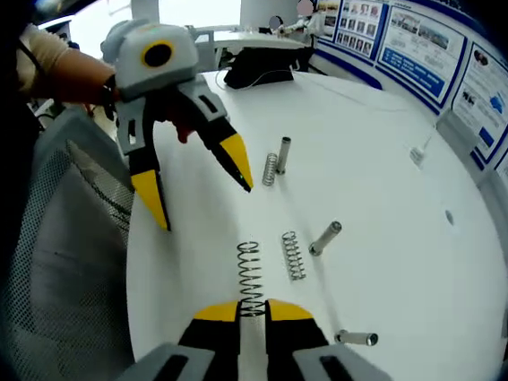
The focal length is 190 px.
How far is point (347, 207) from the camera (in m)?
0.239
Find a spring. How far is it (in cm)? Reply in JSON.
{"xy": [296, 267], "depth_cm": 19.3}
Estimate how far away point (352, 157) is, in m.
0.299
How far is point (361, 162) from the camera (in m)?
0.295
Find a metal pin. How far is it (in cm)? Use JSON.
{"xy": [315, 249], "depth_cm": 19.6}
